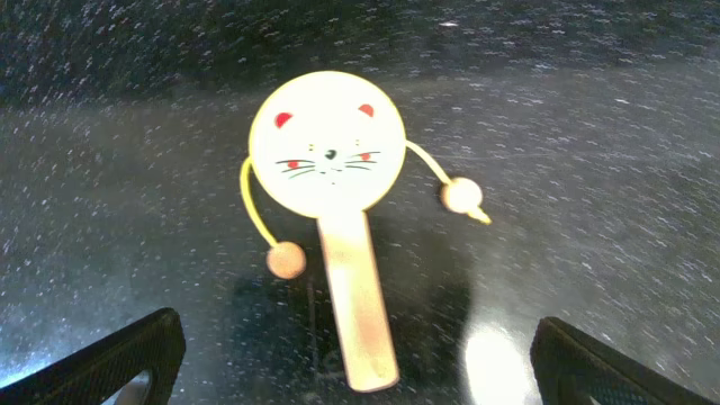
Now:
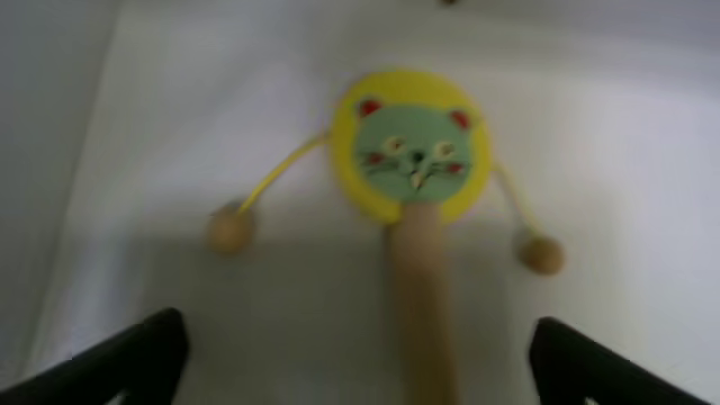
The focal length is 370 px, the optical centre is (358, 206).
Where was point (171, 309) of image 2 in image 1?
on the gripper
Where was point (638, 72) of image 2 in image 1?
out of view
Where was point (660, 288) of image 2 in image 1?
out of view
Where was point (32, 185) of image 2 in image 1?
out of view
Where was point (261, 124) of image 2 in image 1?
out of view
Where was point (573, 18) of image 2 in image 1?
out of view
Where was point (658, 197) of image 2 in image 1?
out of view
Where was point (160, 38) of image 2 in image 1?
out of view
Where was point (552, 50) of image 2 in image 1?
out of view
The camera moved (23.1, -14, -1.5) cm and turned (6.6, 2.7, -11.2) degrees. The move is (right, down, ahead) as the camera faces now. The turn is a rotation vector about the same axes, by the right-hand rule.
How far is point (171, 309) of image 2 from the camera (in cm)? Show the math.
Match in image 1: it moves with the camera, so can't triangulate
Depth ≈ 9.3 cm
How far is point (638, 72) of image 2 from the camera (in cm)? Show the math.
Match in image 1: out of view, so can't triangulate
Depth ≈ 13.7 cm
